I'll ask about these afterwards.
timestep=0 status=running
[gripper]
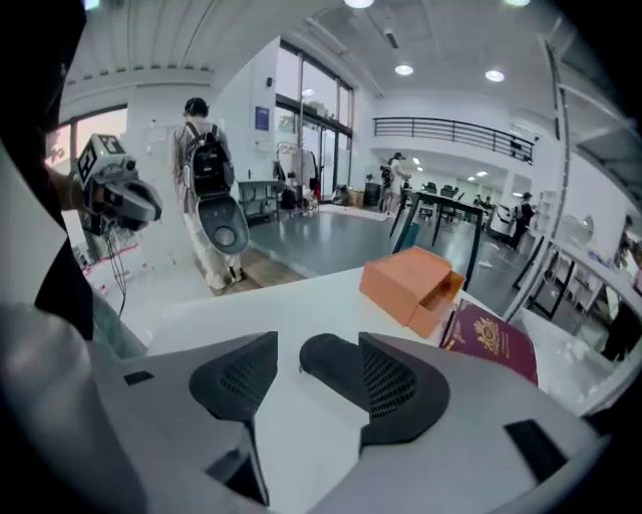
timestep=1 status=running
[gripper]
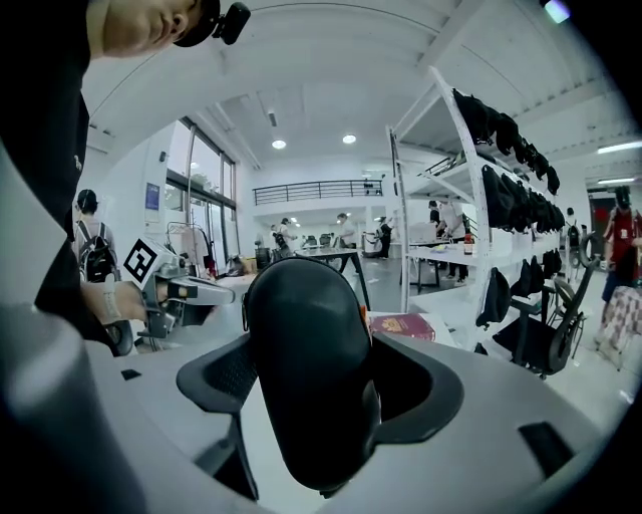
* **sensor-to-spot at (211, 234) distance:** 3.75 m
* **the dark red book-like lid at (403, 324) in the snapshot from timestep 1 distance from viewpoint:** 0.51 m
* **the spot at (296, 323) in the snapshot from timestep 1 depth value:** 0.09 m
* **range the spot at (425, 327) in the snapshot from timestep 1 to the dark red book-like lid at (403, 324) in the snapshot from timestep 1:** 0.09 m
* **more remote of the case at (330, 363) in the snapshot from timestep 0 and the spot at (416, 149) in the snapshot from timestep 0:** the spot at (416, 149) in the snapshot from timestep 0
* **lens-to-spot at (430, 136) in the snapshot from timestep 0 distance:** 3.53 m
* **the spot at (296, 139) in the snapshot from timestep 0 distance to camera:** 2.96 m
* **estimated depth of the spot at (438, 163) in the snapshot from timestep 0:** 3.79 m
